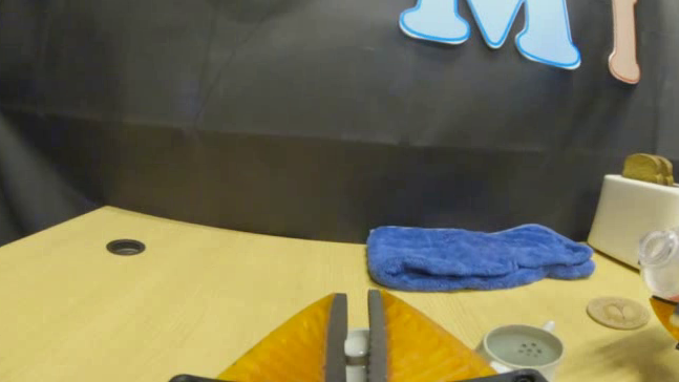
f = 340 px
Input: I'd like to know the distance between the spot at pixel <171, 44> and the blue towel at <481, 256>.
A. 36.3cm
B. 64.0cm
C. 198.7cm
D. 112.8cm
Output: B
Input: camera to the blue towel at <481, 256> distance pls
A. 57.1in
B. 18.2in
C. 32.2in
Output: B
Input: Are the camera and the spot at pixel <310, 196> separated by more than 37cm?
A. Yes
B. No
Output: A
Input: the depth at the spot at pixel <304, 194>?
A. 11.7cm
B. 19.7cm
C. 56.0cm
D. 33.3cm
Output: C
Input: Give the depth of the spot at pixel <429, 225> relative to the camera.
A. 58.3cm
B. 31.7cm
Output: A
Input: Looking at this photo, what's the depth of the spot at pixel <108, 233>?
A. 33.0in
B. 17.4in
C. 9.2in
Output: B
